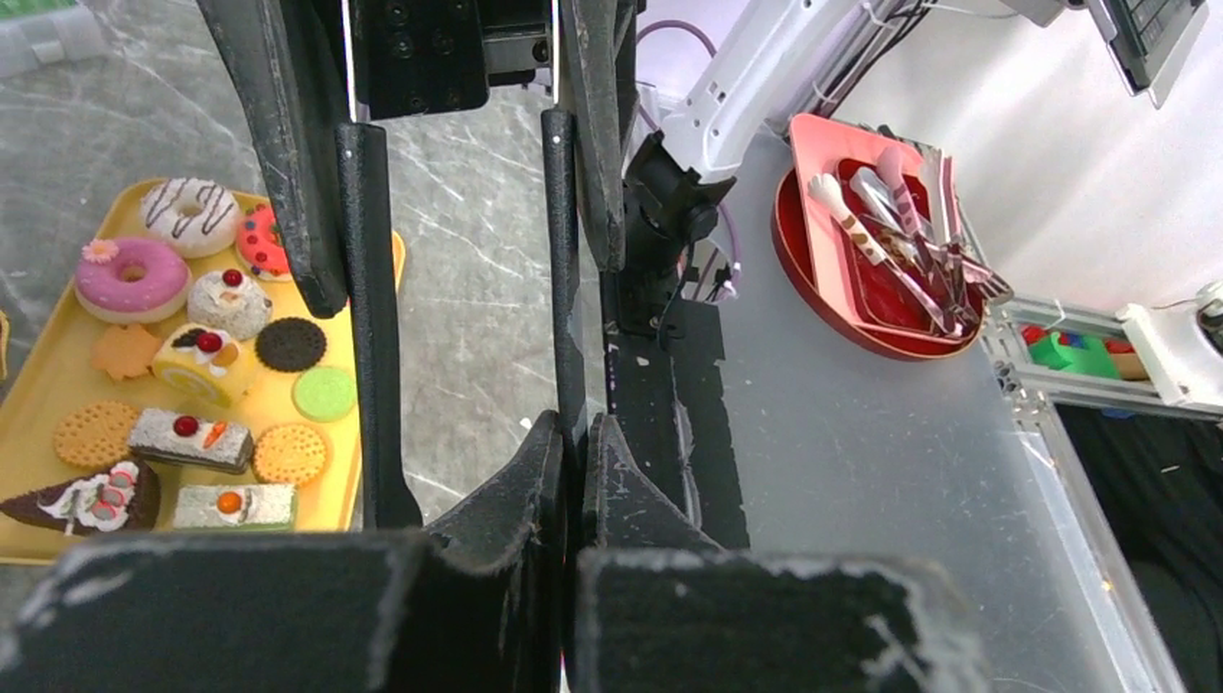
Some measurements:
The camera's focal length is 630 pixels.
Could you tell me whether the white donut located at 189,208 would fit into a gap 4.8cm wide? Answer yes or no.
No.
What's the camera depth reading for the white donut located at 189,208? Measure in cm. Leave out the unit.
48.4
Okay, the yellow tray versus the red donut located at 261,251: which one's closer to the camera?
yellow tray
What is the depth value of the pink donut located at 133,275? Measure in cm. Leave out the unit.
45.5
